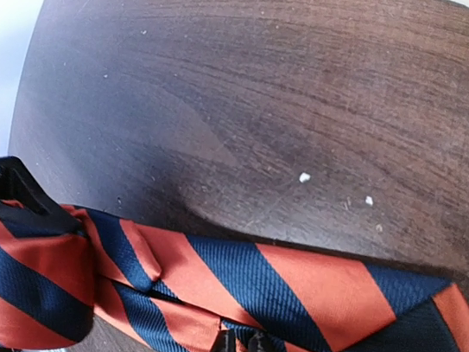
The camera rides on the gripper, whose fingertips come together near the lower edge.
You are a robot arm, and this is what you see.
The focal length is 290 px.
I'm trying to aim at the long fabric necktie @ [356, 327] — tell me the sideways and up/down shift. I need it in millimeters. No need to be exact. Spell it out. Right thirty-two millimetres, up twenty-one millimetres.
